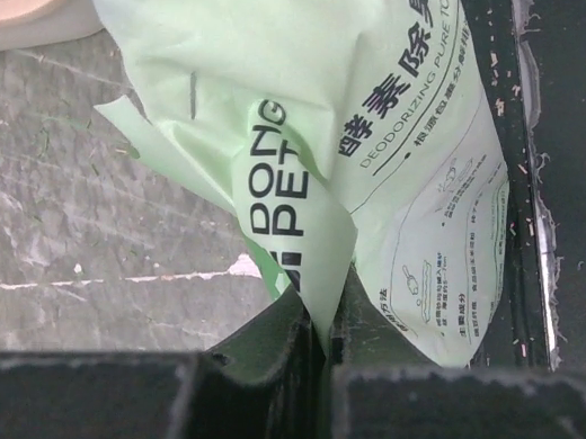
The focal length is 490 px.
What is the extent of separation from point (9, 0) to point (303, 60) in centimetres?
27.9

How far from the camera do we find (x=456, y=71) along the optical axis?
0.152m

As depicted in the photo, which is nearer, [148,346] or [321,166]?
[321,166]

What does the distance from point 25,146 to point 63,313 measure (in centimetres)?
13.0

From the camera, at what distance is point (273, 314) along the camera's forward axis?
10.1 cm

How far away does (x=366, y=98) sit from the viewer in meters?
0.120

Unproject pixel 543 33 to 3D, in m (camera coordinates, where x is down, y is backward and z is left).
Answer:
(-0.125, -0.304, -0.167)

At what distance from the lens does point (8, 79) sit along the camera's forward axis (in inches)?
15.79

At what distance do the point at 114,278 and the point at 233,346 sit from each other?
0.998ft

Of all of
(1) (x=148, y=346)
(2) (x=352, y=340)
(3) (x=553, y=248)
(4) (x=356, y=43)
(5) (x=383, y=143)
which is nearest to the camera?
(2) (x=352, y=340)

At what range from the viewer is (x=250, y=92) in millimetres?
110

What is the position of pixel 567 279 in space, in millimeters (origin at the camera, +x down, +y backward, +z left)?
(38, -288, -173)

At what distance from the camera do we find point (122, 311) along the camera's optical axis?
1.190ft

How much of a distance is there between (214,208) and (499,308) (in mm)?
205

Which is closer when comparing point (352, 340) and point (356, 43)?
point (352, 340)

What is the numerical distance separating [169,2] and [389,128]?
2.60 inches

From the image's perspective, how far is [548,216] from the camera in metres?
0.294

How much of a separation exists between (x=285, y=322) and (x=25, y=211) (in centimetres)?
35.3

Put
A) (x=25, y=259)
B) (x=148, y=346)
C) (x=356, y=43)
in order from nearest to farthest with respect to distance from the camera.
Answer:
1. (x=356, y=43)
2. (x=148, y=346)
3. (x=25, y=259)

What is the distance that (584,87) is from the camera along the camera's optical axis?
11.61 inches

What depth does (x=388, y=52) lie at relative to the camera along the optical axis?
11.7 cm

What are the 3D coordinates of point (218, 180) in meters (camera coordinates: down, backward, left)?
(-0.009, -0.121, 0.018)

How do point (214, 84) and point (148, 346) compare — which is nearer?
point (214, 84)
